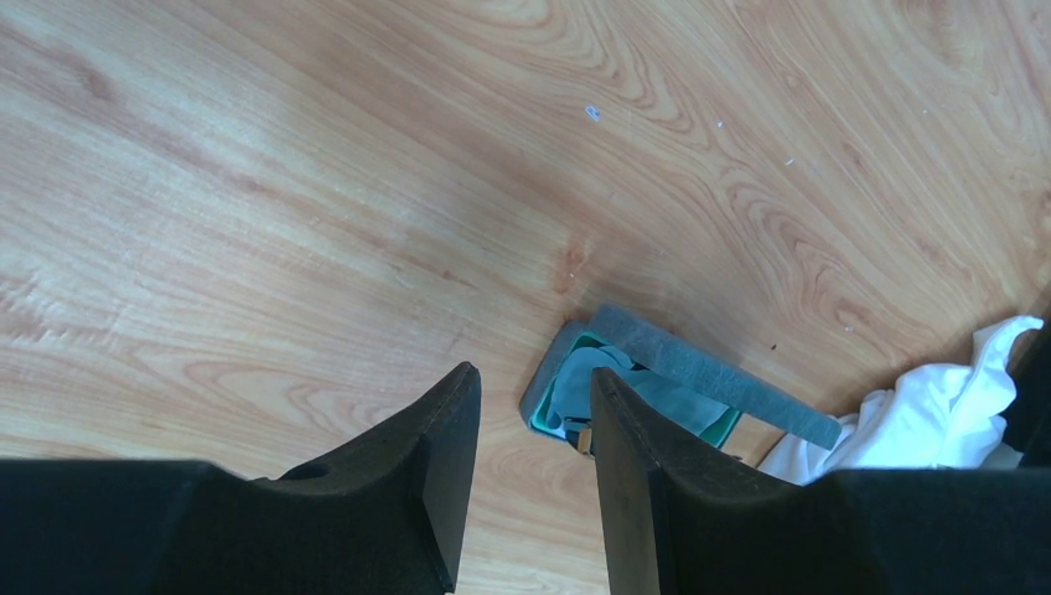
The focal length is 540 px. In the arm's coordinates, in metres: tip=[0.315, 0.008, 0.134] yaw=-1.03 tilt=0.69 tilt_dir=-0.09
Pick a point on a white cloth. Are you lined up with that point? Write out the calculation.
White cloth: pixel (928, 424)
Where the gripper would land if it went straight down: (422, 262)
Error right in the picture ≈ 0.406 m
Error up in the picture ≈ -0.171 m
Picture right, in the arm's axes = (cos(yaw), sin(yaw)) = (cos(-1.03), sin(-1.03)) = (0.515, -0.857)
Picture up, in the arm's axes = (-sin(yaw), cos(yaw)) = (0.857, 0.515)
Move = error right · picture right + error up · picture up = 0.406 · (0.515, -0.857) + (-0.171) · (0.857, 0.515) = (0.063, -0.436) m
New position = tip + move = (0.315, 0.008) + (0.063, -0.436) = (0.378, -0.428) m
Distance to move = √(0.063² + (-0.436)²) = 0.441 m
Lined up (within 0.02 m)? 0.441 ≥ 0.02, so no
